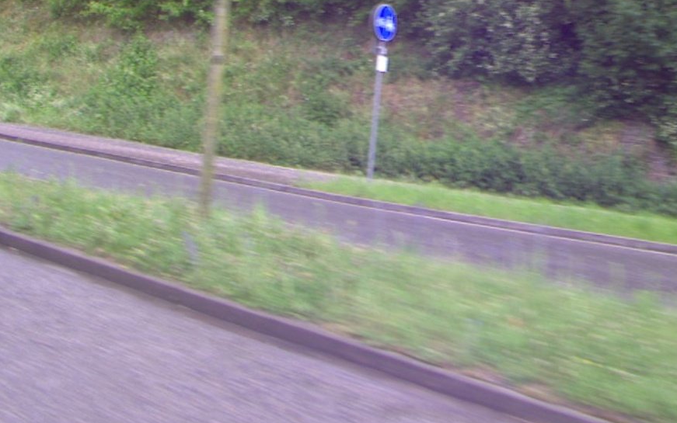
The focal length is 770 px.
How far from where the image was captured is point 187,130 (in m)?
19.4

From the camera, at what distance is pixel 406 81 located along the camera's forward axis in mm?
17920

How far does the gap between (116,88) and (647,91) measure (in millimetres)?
15078

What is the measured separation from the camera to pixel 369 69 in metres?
18.6

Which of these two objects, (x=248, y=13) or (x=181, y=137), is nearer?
(x=181, y=137)

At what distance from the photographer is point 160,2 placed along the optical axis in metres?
24.0

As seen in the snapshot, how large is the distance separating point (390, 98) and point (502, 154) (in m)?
3.91

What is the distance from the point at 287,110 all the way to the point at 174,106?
12.3 ft

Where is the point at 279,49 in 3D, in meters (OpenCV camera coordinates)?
(-1.54, -4.19, 20.58)

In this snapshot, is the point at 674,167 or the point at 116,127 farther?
the point at 116,127

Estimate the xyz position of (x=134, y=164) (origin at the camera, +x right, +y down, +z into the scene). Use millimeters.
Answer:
(-3858, -897, 15398)

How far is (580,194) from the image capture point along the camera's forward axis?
14083 mm

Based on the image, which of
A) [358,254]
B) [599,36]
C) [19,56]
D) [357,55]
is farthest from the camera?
[19,56]

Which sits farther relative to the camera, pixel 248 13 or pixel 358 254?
pixel 248 13

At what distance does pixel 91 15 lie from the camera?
82.3 ft

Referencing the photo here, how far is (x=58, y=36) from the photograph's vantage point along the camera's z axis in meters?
25.8

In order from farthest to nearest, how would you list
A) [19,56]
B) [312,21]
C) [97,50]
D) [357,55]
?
[19,56]
[97,50]
[312,21]
[357,55]

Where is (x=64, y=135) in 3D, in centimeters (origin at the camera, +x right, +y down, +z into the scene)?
(-687, -190, 2047)

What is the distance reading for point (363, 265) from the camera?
250 inches

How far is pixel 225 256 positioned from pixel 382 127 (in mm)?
10643

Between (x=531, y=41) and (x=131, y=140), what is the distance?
10.5 m

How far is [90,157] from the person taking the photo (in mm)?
16159

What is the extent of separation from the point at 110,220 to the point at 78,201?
36.1 inches
